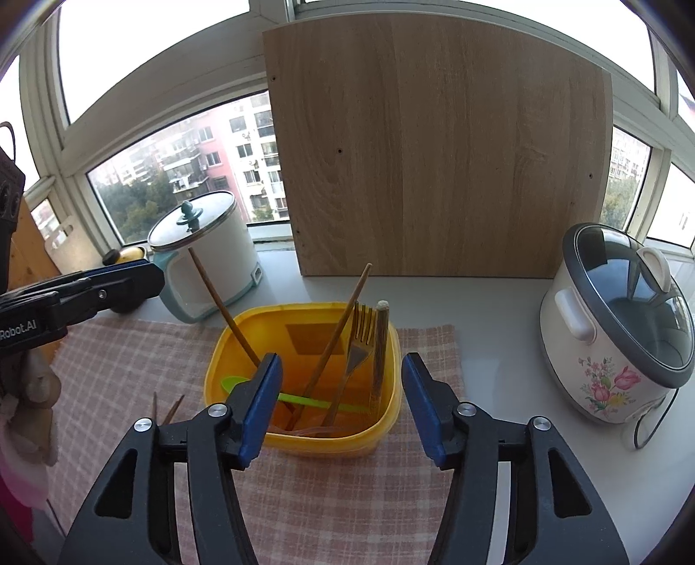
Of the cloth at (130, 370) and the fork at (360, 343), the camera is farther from the cloth.
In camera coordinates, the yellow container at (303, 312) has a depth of 23 centimeters.
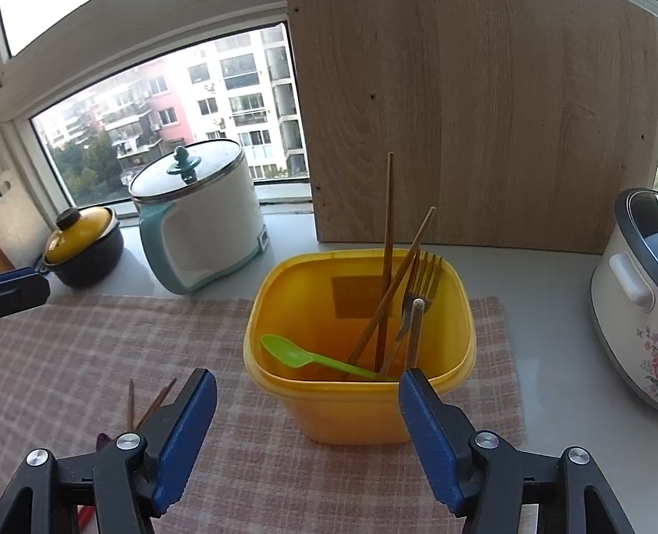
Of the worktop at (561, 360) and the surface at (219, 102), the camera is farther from the surface at (219, 102).
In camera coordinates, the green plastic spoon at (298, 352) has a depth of 24 centimeters.
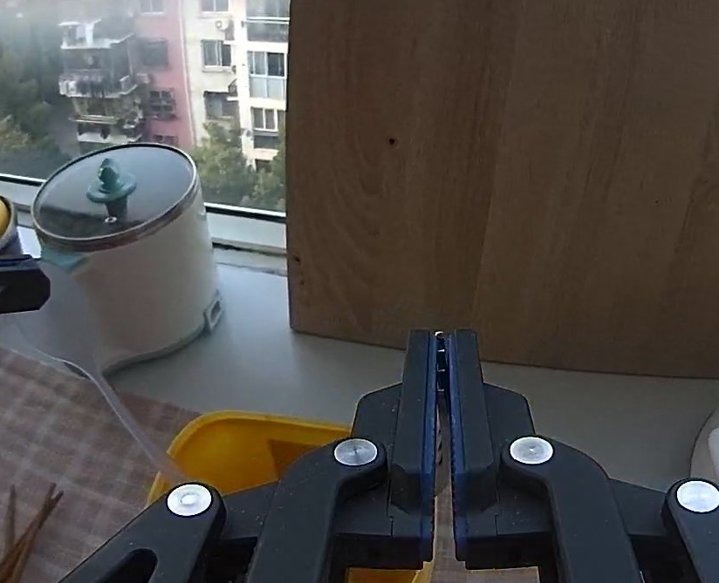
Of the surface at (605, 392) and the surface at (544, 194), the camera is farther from the surface at (605, 392).
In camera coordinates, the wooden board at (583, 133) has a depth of 37 centimeters.
